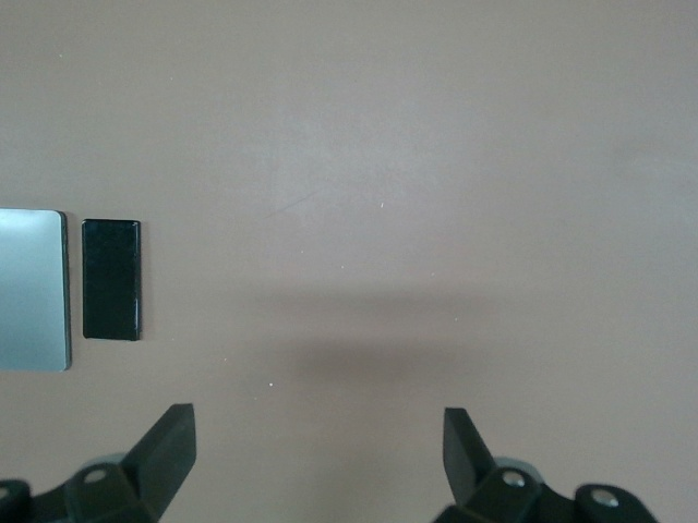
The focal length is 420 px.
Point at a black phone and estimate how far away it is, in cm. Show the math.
Position in the image: (110, 240)
Edges: (111, 220), (112, 339)
Size in the image = sqrt((112 - 111)^2 + (339 - 220)^2) = 119 px
Actual size: about 15.5 cm
Depth = focal length * actual size / size in the image = 420 * 15.5 / 119 = 54.7 cm
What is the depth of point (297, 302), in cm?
54.9
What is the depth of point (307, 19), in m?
0.514
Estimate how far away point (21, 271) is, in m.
0.538
